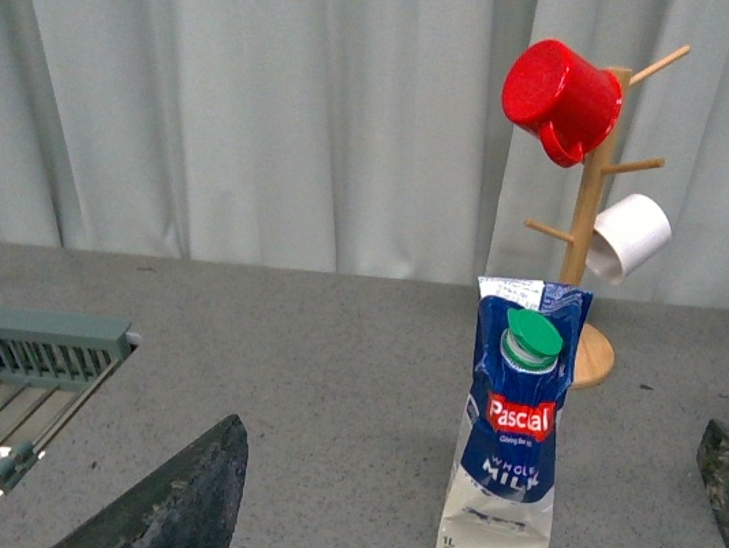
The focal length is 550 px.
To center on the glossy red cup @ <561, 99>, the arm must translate right.
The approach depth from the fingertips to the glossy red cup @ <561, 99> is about 35 centimetres.
